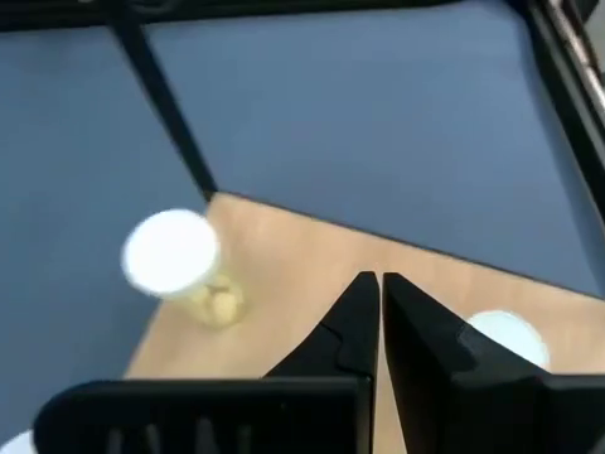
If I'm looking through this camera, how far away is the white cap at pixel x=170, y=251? 0.12 meters
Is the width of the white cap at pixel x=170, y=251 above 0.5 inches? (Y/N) Y
